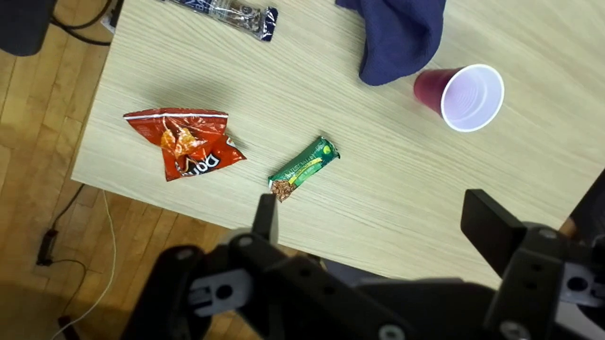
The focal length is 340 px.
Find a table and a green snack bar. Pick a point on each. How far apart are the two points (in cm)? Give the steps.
Table: pixel (292, 94), depth ≈ 54.6 cm
Green snack bar: pixel (306, 165), depth ≈ 56.2 cm
Difference across the image ≈ 11.5 cm
Depth difference = 56.2 - 54.6 = 1.6 cm
Total distance = sqrt(difference across the image^2 + depth difference^2) = sqrt(11.5^2 + 1.6^2) = 11.6 cm
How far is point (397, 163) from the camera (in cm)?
62.0
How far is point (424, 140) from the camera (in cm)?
61.2
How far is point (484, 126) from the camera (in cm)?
62.2
